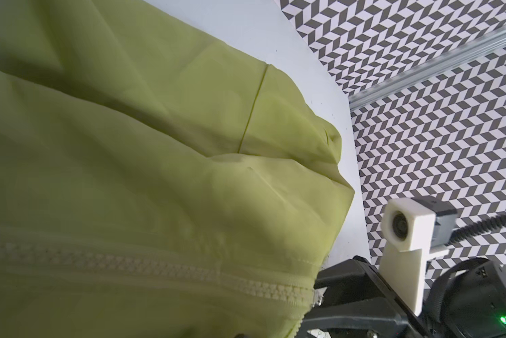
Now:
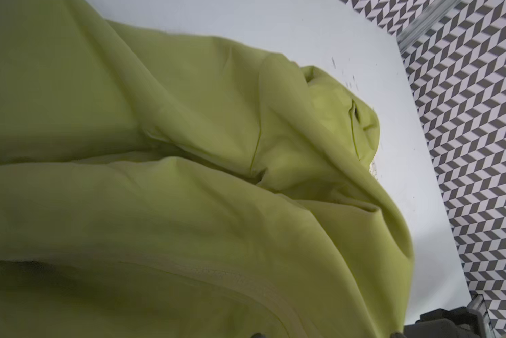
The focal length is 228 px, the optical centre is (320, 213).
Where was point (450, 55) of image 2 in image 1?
[386, 128]
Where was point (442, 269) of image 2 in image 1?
hidden
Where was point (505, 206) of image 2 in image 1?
hidden
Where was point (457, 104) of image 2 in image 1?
[387, 168]
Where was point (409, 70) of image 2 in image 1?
[354, 128]
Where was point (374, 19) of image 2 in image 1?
[333, 75]
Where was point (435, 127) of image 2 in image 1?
[368, 181]
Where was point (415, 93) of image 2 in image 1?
[356, 149]
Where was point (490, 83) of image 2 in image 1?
[413, 160]
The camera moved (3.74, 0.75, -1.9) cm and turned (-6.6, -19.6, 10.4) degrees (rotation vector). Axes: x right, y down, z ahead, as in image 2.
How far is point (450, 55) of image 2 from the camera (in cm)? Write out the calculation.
Match in image 1: (386, 128)
Lens distortion: small, but non-square pixels can throw off triangulation
Estimated depth ≈ 59.2 cm
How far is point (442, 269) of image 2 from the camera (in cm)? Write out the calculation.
Match in image 1: hidden, so can't triangulate
Estimated depth ≈ 51.7 cm
